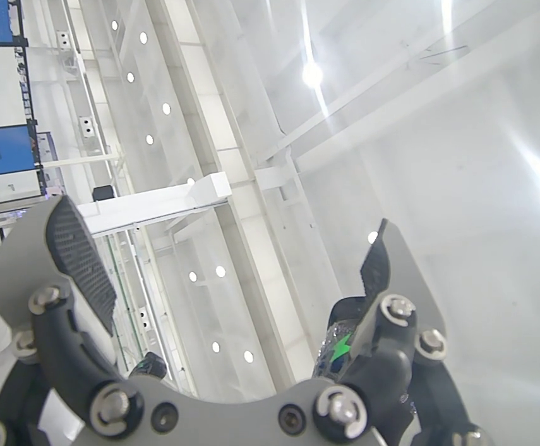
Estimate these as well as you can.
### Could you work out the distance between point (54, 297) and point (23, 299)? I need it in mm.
roughly 11 mm

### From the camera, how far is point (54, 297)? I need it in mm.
roughly 72 mm

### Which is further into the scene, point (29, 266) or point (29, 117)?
point (29, 117)

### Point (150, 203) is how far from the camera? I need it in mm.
roughly 6249 mm

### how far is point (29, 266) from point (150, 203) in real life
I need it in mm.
roughly 6677 mm

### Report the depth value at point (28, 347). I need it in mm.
roughly 71 mm

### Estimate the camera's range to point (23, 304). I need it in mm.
roughly 74 mm

